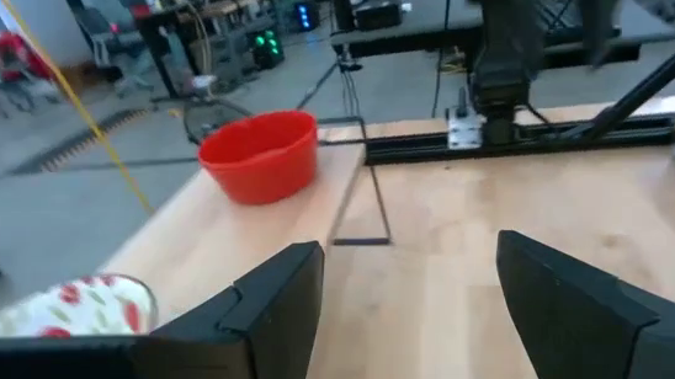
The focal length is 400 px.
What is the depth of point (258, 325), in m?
0.06
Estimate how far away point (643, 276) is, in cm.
40.7
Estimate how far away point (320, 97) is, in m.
3.55
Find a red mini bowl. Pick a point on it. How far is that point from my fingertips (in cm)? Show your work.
Where the fingertips would meet: at (406, 246), depth ≈ 11.0 cm
Red mini bowl: at (260, 140), depth ≈ 43.8 cm
Forward = object depth - fingertip depth = 43.8 - 11.0 = 32.8 cm
Right of the fingertips ≈ -13.0 cm
Down from the fingertips ≈ -5.8 cm
Straight-line distance = √(forward² + right² + down²) = √(32.8² + (-13.0)² + (-5.8)²) = 35.8 cm
